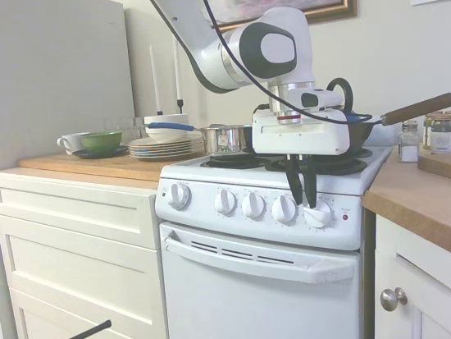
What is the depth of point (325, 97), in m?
0.519
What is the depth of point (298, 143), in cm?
57.6
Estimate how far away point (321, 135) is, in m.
0.541
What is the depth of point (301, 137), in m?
0.570
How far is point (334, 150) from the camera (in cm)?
52.8
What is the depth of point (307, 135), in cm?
56.0
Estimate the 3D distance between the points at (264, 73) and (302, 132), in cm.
13.4
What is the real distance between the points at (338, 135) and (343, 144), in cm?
1.9
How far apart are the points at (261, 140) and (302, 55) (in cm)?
18.3
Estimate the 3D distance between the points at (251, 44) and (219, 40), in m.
0.076
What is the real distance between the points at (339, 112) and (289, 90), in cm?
9.0
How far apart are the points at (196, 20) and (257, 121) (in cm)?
21.3
